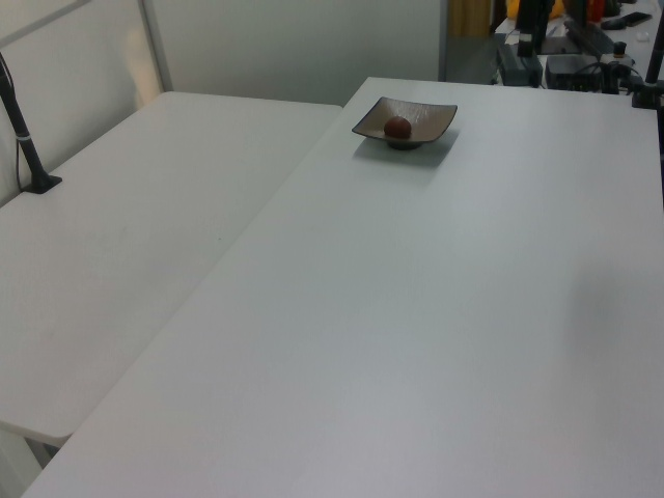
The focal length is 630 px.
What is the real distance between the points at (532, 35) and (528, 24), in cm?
3.1
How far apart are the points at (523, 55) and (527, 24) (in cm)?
5.7
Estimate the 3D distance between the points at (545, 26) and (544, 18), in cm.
1.3
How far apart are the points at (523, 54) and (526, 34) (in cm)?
3.0
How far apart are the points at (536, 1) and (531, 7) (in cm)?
1.0
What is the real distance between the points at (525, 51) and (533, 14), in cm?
6.1
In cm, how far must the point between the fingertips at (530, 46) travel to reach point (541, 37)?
4.4
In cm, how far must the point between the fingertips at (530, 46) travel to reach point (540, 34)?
4.4
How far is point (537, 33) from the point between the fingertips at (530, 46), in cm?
4.4
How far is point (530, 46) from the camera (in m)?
0.933
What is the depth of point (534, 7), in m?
0.881
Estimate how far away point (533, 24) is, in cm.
89.4
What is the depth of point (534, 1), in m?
0.878
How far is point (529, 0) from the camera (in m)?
0.881
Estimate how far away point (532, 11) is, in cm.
88.5
